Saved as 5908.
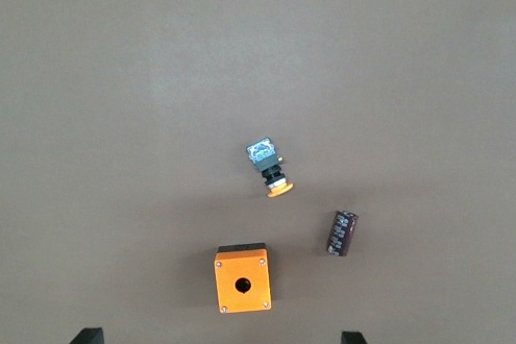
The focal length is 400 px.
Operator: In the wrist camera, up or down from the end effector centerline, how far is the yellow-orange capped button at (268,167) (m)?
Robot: 0.051m up
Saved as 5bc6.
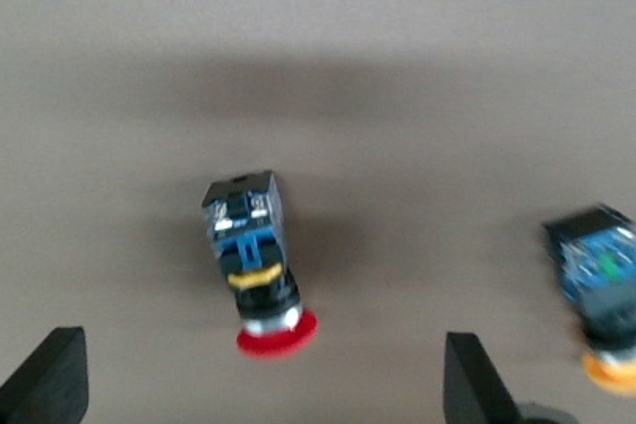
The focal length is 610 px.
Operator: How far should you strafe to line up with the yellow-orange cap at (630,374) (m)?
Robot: 0.159m to the right
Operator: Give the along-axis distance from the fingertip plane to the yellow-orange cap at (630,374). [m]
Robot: around 0.107m
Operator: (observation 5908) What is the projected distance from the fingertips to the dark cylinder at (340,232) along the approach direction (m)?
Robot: around 0.406m
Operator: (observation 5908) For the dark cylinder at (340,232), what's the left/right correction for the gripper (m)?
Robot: 0.139m to the right
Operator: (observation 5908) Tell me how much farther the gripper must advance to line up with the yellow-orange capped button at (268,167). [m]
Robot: around 0.398m
